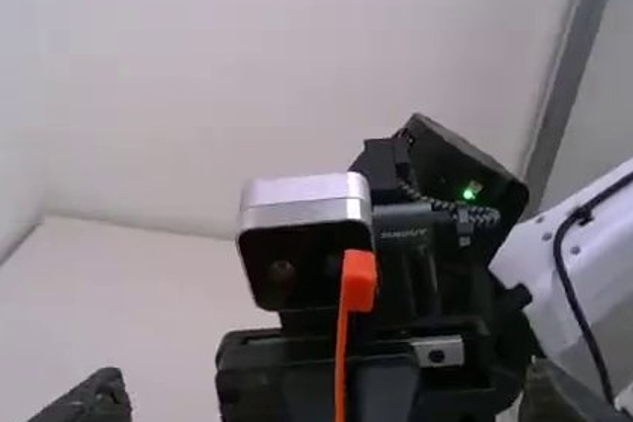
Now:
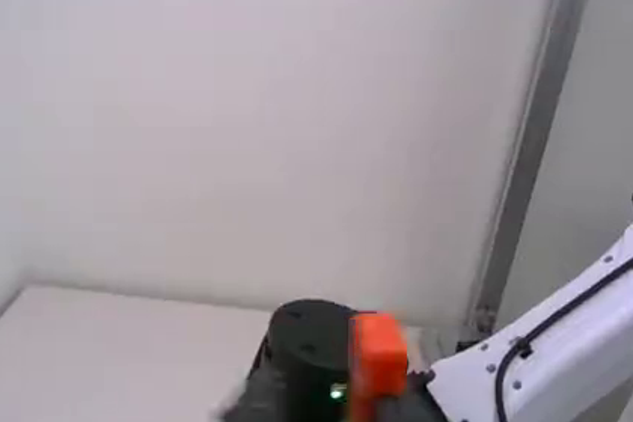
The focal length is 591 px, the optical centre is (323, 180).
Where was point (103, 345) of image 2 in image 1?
[123, 275]
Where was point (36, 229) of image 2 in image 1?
[55, 160]
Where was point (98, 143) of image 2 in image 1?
[119, 71]
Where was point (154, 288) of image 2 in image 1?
[173, 223]
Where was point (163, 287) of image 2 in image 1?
[182, 222]
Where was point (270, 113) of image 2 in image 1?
[297, 42]
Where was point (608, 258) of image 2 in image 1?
out of view
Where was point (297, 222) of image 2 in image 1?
[321, 157]
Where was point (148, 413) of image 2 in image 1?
on the gripper
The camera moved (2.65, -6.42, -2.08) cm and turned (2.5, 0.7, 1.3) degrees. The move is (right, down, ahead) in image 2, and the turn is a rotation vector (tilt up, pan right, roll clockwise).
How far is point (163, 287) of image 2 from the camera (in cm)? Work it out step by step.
Match in image 1: (182, 222)
Lens distortion: small
Corrected for the turn = (182, 222) rotated by (-2.5, -0.7, -1.3) degrees = (175, 251)
Disparity in y = 251 - 287 = -36 px
Pixels from centre = 251 - 180 = 71 px
Depth = (focal length * move down - pixels from centre * move ahead) / disparity = (591 * (-6.42) - 71 * (-2.08)) / (-36) = (-3794.22 - (-147.68)) / (-36) = -3646.54 / (-36) = 101.3 cm
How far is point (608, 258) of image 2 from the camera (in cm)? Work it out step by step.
Match in image 1: out of view, so can't triangulate
Estimated depth ~ 36.8 cm
